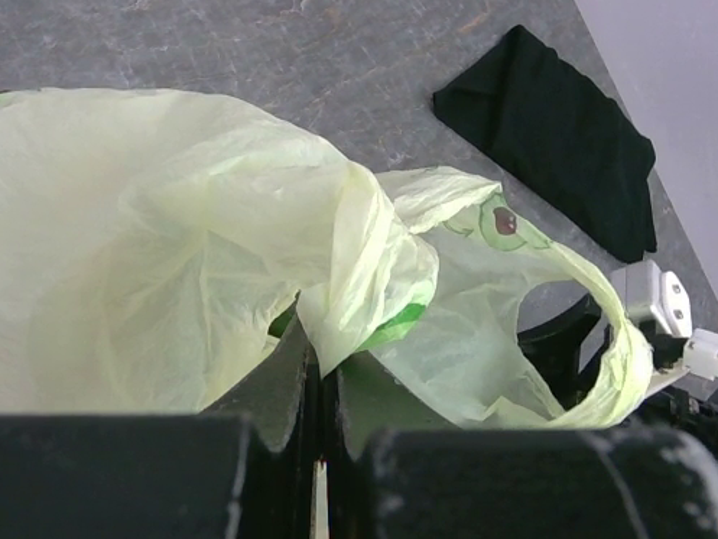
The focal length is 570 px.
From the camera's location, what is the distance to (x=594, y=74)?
812 mm

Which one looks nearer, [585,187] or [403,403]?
[403,403]

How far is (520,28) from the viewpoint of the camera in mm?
693

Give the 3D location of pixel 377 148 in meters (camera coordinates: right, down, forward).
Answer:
(0.018, -0.117, 0.545)

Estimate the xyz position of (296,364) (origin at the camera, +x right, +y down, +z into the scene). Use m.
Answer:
(-0.011, 0.017, 0.102)

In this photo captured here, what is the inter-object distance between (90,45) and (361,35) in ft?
0.893

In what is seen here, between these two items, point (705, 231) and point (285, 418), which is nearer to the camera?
point (285, 418)

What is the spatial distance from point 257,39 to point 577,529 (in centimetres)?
52.8

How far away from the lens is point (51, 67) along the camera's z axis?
39.1 cm

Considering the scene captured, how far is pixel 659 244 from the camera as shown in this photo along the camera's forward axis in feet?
2.579

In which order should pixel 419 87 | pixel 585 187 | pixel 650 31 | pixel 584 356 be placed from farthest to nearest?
pixel 650 31, pixel 585 187, pixel 419 87, pixel 584 356

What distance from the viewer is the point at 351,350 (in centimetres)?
11.0

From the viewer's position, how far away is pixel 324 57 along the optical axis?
1.764 feet

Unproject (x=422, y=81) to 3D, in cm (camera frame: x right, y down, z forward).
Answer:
(6.8, -20.3, 60.6)

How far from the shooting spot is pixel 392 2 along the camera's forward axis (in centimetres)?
61.3

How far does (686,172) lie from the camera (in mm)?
827

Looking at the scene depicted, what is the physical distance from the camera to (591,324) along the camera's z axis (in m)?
0.378

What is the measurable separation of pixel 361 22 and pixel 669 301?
41.7 centimetres

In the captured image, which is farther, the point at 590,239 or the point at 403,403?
the point at 590,239

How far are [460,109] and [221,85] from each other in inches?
10.62

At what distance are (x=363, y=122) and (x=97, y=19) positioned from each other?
24.7 cm

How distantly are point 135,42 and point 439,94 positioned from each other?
1.013ft

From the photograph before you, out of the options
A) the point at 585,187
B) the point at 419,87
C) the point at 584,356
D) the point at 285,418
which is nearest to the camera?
the point at 285,418
